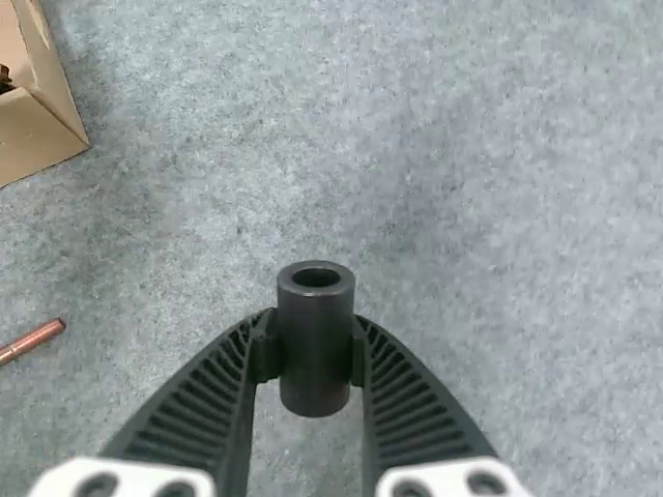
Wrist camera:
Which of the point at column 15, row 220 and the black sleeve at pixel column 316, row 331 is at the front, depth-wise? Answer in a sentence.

Weighing the point at column 15, row 220 against the black sleeve at pixel column 316, row 331 for camera distance, the nearer is the black sleeve at pixel column 316, row 331.

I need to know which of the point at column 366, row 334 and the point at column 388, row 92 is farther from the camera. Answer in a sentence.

Of the point at column 366, row 334 and the point at column 388, row 92, the one with the larger depth is the point at column 388, row 92.

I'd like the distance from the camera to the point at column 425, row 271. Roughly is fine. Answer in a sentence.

The distance between the lens and the point at column 425, row 271 is 30 centimeters.

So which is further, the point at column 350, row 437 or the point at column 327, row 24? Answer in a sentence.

Of the point at column 350, row 437 and the point at column 327, row 24, the more remote from the camera is the point at column 327, row 24.

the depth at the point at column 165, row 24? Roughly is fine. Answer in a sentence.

The depth of the point at column 165, row 24 is 36 centimeters.

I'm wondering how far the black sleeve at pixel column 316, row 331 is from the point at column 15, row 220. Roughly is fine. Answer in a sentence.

The vector from the point at column 15, row 220 to the black sleeve at pixel column 316, row 331 has a length of 30 centimeters.

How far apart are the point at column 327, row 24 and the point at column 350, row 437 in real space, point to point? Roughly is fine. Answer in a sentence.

The distance from the point at column 327, row 24 to the point at column 350, row 437 is 30 centimeters.

